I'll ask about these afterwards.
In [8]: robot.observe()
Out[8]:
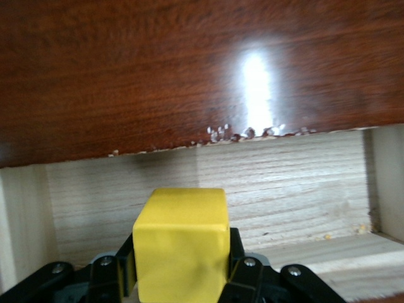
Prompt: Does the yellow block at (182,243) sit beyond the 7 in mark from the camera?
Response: no

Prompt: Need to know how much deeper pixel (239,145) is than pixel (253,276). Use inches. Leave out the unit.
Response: 4.6

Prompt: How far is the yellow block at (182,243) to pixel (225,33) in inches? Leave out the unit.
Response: 4.6

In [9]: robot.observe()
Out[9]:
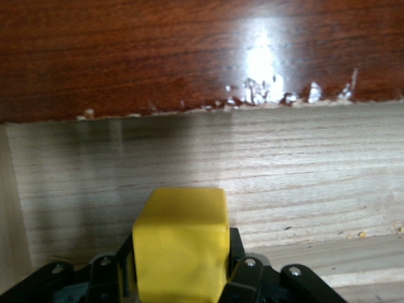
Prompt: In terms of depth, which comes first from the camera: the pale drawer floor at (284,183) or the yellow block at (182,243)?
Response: yellow block

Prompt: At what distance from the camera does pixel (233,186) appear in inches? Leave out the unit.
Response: 6.8

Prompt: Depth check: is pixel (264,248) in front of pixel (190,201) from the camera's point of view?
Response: no

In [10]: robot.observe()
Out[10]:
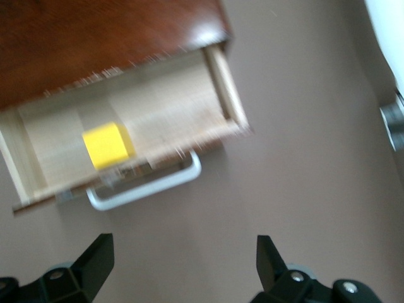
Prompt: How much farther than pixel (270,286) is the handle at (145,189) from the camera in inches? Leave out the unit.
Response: 8.9

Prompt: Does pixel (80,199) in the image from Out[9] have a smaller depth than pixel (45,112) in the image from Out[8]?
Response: no

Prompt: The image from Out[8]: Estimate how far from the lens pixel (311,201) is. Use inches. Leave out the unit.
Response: 8.8

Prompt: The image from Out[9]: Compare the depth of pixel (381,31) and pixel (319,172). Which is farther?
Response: pixel (319,172)

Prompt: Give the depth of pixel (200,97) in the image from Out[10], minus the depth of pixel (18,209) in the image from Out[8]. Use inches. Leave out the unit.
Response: 8.0

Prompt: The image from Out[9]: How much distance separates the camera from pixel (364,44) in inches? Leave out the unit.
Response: 3.3

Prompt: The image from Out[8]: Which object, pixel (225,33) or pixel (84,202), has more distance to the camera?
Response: pixel (84,202)

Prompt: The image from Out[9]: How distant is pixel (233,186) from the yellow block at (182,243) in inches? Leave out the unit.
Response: 2.6

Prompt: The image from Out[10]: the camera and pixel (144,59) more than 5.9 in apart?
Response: yes

